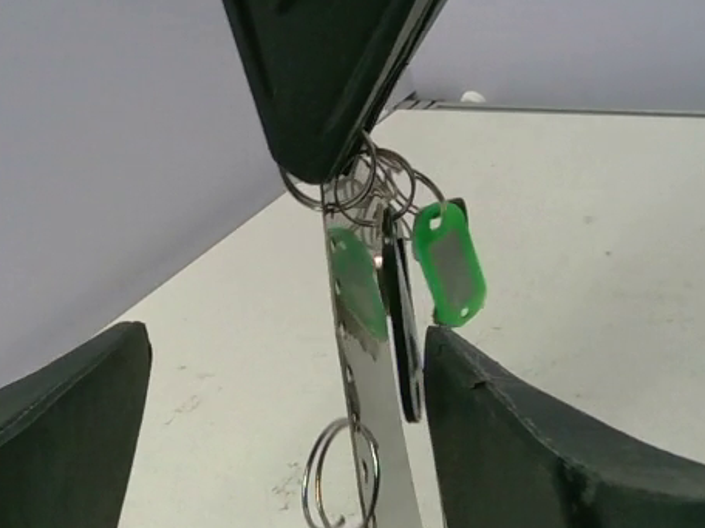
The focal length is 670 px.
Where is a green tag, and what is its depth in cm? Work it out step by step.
Pixel: (444, 246)
Endpoints: (422, 272), (476, 255)
Apparent span = sqrt((476 - 422)**2 + (272 - 255)**2) = 57 px
Real span ~ 1.2 cm
Distance = focal length * real span / apparent span = 670 * 1.2 / 57 = 14.1 cm
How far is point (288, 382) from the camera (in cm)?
53.5
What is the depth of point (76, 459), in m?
0.103
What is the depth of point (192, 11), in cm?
75.2
